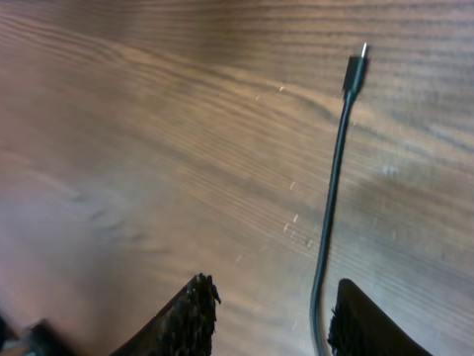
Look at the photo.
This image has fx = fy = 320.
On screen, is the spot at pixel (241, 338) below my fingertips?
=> Yes.
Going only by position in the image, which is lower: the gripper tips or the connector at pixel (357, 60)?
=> The gripper tips.
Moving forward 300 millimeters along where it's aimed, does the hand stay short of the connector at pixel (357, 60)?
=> No.
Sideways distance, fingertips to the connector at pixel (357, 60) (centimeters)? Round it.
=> Right by 4 centimeters.
